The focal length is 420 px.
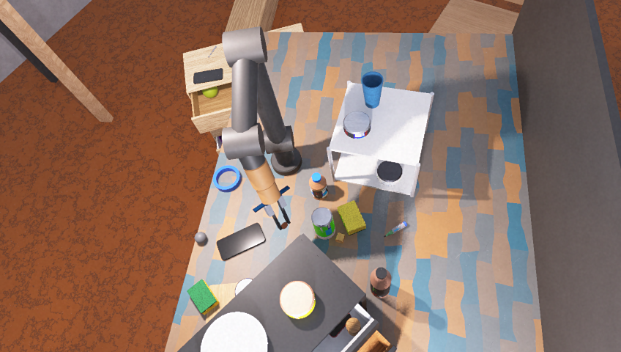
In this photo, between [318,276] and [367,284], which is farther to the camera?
[367,284]

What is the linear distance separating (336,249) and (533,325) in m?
0.600

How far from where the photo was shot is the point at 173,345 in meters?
1.286

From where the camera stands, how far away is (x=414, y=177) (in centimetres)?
129.2

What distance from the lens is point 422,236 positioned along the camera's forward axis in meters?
1.347

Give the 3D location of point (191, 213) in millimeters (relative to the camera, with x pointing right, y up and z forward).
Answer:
(-707, -224, 2504)

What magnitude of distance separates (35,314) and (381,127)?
2.220 meters

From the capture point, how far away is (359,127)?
127.4 cm

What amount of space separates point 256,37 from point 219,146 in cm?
152.7

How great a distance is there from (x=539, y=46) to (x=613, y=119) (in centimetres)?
56.7

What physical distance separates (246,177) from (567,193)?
3.274ft

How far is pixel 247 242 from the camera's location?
1.404 metres

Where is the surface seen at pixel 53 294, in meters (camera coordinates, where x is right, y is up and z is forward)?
(-1.446, -0.666, 2.376)

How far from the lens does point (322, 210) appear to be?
1299 millimetres

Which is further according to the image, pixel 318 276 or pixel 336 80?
pixel 336 80

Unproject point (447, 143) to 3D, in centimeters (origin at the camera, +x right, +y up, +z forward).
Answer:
(48.6, 11.5, 149.2)

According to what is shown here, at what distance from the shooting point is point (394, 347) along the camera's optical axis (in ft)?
3.597

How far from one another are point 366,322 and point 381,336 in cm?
6.3

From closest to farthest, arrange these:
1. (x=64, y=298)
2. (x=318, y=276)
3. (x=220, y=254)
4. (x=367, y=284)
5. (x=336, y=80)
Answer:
(x=318, y=276) → (x=367, y=284) → (x=220, y=254) → (x=336, y=80) → (x=64, y=298)

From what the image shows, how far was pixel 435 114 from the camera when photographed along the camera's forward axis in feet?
5.104

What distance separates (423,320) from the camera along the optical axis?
1231mm

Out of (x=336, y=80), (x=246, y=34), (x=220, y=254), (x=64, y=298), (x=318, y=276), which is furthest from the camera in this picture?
(x=64, y=298)

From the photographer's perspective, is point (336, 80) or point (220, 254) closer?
point (220, 254)
